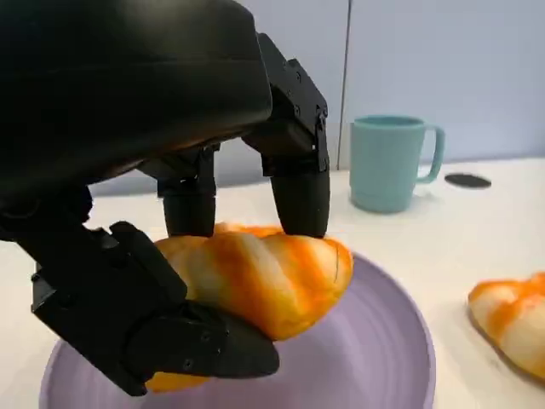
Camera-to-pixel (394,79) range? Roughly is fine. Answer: 43 cm
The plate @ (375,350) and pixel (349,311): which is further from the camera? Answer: pixel (349,311)
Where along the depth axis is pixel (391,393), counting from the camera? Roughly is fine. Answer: 16 cm
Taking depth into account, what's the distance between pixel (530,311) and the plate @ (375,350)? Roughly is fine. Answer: 8 cm
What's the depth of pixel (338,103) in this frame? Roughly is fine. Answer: 44 cm
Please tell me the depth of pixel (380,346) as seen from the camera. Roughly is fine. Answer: 19 cm
